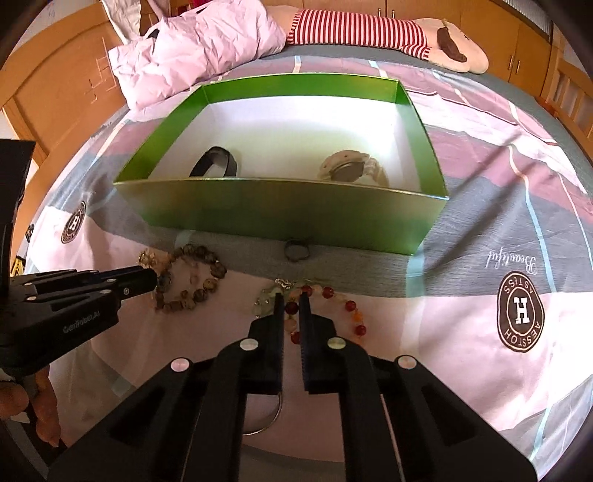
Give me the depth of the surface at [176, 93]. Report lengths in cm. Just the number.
46.3
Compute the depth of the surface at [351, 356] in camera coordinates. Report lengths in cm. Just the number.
6.9
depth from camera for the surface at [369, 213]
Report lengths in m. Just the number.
0.140
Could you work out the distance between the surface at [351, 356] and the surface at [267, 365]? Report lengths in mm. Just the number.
29
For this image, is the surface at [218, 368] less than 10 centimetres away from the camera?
yes
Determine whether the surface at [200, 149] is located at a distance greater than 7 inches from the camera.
yes
